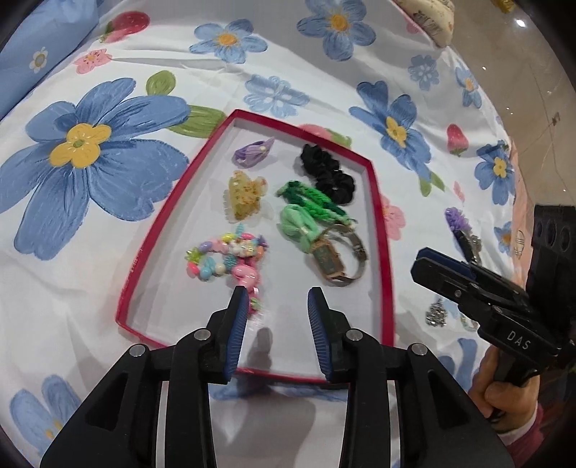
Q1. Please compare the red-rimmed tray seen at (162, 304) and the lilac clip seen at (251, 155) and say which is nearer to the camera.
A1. the red-rimmed tray

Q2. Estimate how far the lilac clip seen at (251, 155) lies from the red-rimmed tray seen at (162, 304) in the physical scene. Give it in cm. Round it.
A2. 18 centimeters

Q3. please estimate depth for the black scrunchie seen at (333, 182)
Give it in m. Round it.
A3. 0.26 meters

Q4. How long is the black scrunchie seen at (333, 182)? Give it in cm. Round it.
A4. 8 centimeters

